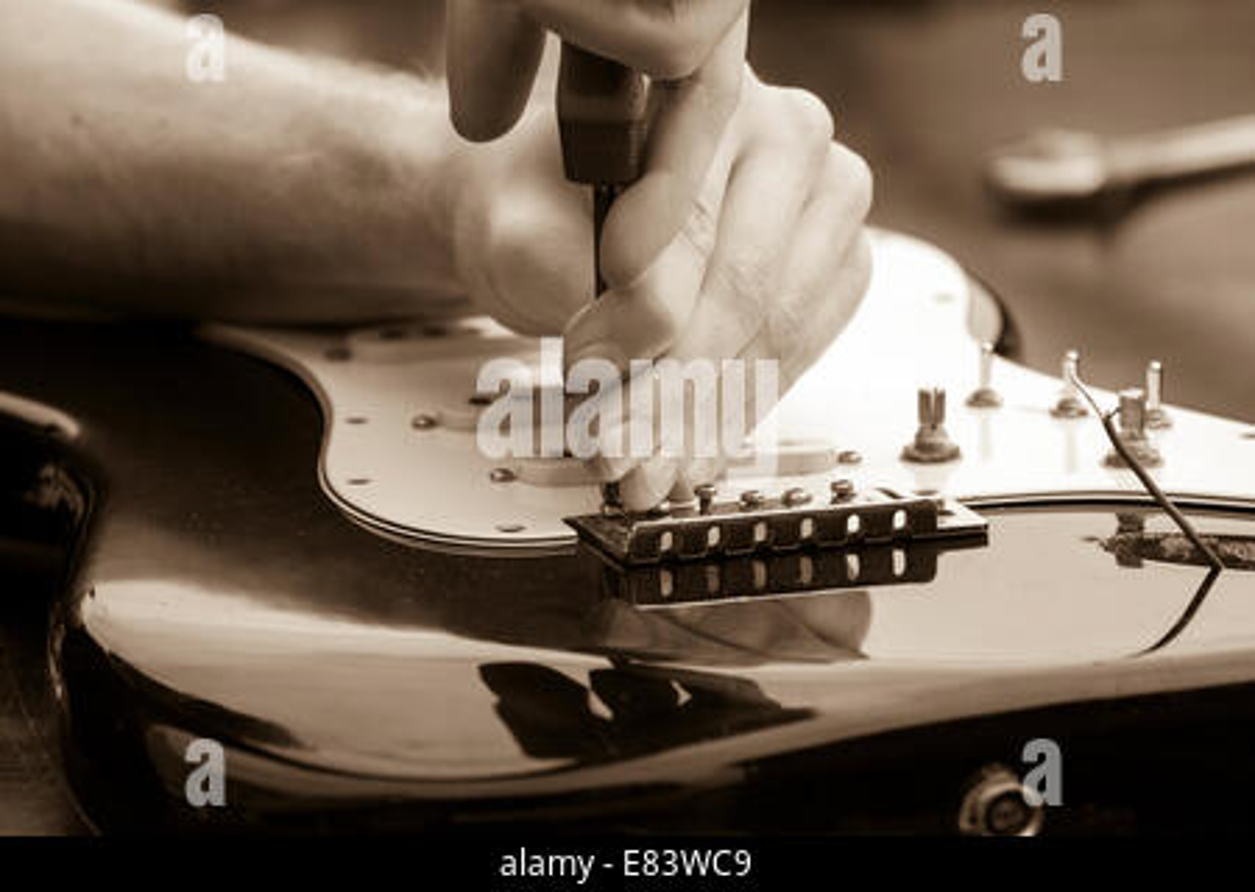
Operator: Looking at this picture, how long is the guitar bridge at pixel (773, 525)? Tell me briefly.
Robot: About 86 millimetres, I think.
